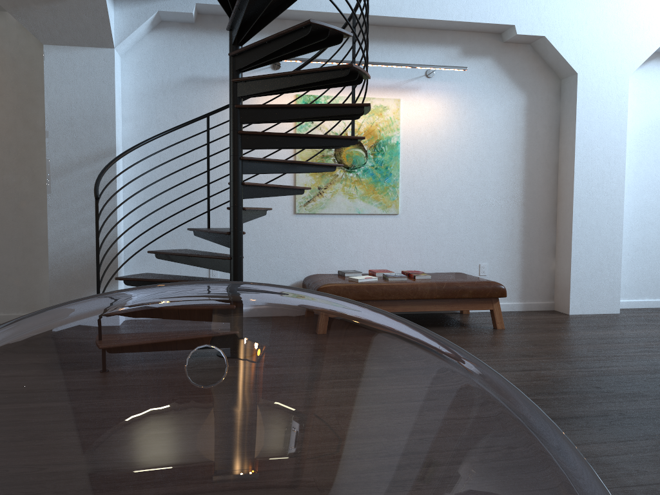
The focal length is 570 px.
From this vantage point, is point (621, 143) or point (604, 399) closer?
point (604, 399)

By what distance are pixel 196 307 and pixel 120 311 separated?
69mm

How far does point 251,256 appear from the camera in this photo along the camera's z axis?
19.0ft

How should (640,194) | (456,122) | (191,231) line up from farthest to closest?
(640,194)
(456,122)
(191,231)

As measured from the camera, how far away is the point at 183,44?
555 centimetres

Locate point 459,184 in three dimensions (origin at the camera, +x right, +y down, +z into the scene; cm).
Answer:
(139, -68, 613)

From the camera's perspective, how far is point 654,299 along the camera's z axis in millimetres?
6630

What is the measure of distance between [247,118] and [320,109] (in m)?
0.54

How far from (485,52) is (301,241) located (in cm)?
280

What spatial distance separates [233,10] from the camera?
377 cm

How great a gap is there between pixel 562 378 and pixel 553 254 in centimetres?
289

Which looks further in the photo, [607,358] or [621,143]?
[621,143]

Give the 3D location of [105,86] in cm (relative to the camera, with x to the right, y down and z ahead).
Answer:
(-203, -146, 517)

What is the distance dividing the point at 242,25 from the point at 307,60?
1.52 meters

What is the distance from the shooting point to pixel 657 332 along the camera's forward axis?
17.1ft

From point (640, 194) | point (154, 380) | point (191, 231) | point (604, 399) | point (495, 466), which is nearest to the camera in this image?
point (495, 466)

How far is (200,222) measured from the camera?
5.69 m

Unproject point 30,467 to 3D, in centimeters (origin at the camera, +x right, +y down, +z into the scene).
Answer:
(-24, 17, 45)

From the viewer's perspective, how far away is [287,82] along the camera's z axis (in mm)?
3987

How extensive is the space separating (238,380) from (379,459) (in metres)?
0.15

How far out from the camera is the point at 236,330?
1.81ft

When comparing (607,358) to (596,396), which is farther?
(607,358)

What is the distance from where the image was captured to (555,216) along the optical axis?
6.34 metres
